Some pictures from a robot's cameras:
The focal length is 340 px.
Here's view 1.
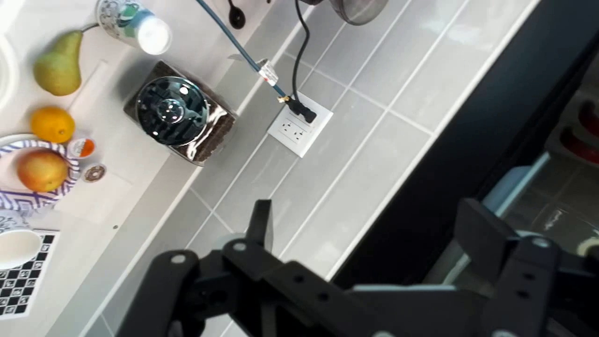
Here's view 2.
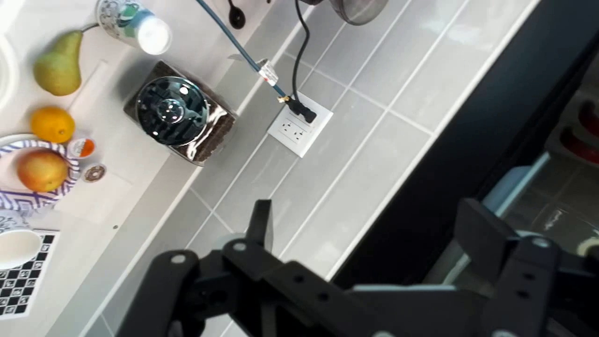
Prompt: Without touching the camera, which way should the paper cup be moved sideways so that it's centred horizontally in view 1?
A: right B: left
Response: A: right

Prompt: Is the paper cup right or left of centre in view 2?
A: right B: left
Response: B: left

